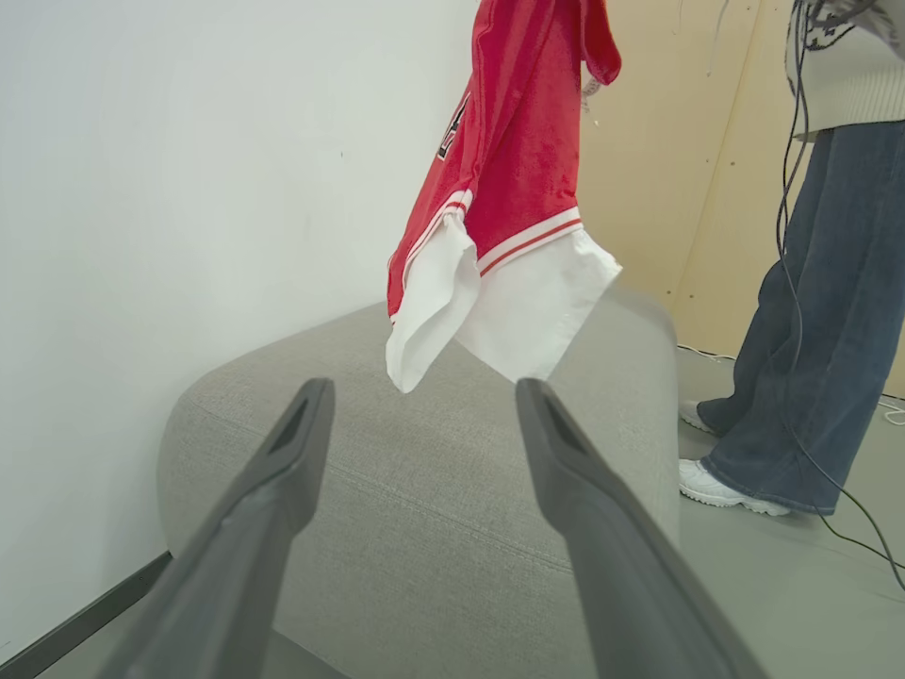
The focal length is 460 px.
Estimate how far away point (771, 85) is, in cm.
123.6
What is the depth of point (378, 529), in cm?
38.2
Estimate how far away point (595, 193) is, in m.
1.500
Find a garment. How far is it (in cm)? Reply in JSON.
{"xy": [889, 168], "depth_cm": 62.8}
